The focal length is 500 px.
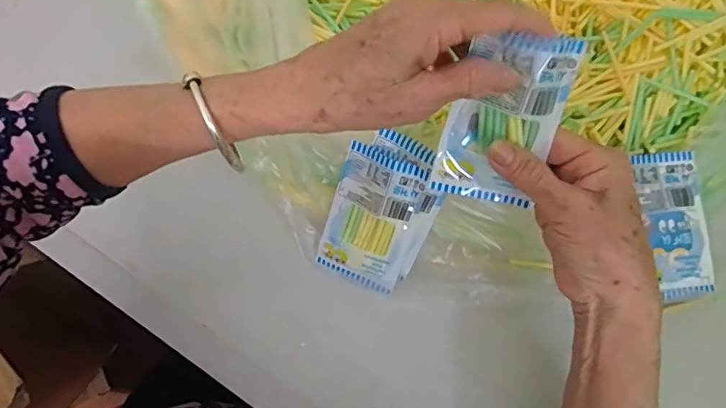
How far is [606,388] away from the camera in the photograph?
0.268 meters

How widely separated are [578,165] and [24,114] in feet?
0.965

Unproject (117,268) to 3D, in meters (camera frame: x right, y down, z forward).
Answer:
(-0.200, 0.054, 0.412)

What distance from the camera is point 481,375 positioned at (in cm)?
36.2

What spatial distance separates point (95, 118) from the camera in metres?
0.257

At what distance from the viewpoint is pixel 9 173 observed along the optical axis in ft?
0.842

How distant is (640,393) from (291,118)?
9.06 inches

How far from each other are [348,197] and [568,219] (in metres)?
0.160

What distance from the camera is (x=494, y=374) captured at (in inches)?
14.11

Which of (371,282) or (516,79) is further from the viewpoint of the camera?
(371,282)

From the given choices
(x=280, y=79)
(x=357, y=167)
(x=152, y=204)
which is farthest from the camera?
(x=152, y=204)

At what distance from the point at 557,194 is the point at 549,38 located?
0.081 metres

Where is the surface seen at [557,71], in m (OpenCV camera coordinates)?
(0.105, -0.072, 0.269)

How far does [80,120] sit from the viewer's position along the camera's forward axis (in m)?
0.256

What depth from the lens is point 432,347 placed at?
1.252ft

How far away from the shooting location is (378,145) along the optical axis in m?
0.354

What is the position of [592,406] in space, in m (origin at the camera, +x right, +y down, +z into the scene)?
(0.127, 0.112, 0.270)

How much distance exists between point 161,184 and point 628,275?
344mm

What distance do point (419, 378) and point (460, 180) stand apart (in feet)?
0.531

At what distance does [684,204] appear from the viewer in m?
0.360

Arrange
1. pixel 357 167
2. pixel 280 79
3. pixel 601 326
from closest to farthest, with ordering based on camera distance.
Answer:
pixel 280 79 → pixel 601 326 → pixel 357 167

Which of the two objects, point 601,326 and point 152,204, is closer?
point 601,326

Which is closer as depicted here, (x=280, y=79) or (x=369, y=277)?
(x=280, y=79)
